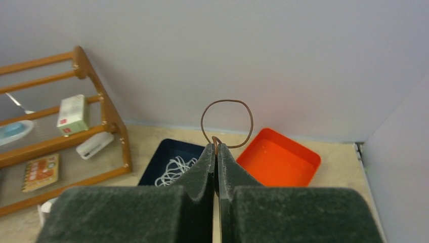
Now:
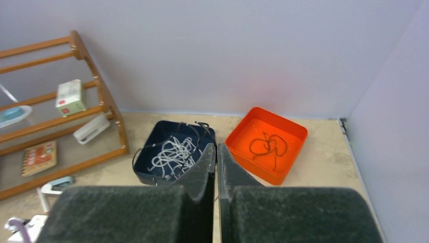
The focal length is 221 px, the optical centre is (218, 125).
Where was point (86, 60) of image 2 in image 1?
[90, 77]
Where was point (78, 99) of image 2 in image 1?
[80, 119]
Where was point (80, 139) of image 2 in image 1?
[83, 155]
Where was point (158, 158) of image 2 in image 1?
[161, 179]
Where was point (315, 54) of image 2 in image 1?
[334, 78]
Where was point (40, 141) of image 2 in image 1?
[43, 153]
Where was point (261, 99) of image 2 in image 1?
[273, 119]
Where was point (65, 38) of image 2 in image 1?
[68, 54]
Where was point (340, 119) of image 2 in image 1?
[356, 142]
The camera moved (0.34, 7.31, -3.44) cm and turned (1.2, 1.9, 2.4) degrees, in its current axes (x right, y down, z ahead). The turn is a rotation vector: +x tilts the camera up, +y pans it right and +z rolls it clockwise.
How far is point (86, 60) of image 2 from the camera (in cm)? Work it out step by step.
In image 1: (90, 77)
Lens distortion: small
Corrected for the turn = (90, 77) rotated by (-1.2, -1.9, -2.4) degrees = (79, 87)
Shift in y = 87 - 60 = 27 px
Pixels from centre = 87 - 125 = -38 px
Depth = (focal length * move down - pixels from centre * move ahead) / shift = (221 * 7.31 - (-38) * (-3.44)) / 27 = (1615.51 - 130.72) / 27 = 1484.79 / 27 = 55.0 cm
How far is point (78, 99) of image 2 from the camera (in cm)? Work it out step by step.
In image 1: (80, 119)
Lens distortion: small
Corrected for the turn = (80, 119) rotated by (-1.2, -1.9, -2.4) degrees = (70, 130)
Shift in y = 130 - 99 = 31 px
Pixels from centre = 130 - 125 = 5 px
Depth = (focal length * move down - pixels from centre * move ahead) / shift = (221 * 7.31 - 5 * (-3.44)) / 31 = (1615.51 - (-17.2)) / 31 = 1632.71 / 31 = 52.7 cm
